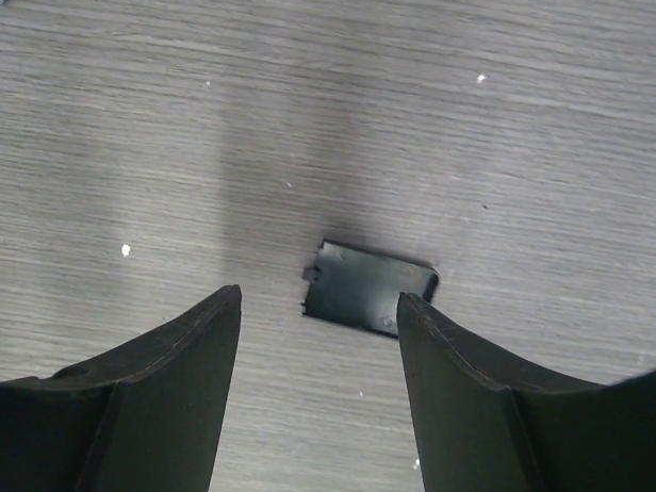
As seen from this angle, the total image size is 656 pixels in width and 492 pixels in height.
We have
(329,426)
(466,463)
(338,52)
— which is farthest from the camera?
(329,426)

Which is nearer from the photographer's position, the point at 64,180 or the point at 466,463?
the point at 466,463

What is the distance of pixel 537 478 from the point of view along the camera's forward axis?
0.06m

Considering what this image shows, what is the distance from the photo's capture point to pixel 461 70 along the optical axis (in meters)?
0.17

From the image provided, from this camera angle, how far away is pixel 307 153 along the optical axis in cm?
18.0

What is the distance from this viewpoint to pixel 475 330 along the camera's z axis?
0.20m

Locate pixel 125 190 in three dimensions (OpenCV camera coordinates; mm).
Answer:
(-90, -25, 183)

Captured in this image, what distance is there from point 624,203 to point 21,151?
26.7 cm

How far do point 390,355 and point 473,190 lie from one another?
0.09 meters

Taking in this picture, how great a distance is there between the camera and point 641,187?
0.605 feet

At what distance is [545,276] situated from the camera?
0.20 meters

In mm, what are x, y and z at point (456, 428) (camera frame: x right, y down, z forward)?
(26, 37, 84)

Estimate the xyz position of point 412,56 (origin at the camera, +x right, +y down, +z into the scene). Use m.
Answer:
(0.034, -0.077, 0.170)

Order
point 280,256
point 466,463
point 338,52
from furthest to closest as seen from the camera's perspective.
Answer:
point 280,256 → point 338,52 → point 466,463

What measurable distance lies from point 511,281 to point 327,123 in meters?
0.11

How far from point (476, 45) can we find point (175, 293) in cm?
17.1

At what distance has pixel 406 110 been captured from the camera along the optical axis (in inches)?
6.90

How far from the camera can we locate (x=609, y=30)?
16.8 centimetres

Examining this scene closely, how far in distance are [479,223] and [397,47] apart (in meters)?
0.08

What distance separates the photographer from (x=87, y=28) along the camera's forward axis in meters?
0.17

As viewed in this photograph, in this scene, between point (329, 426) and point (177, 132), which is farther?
point (329, 426)

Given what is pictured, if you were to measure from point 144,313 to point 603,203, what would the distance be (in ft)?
0.72
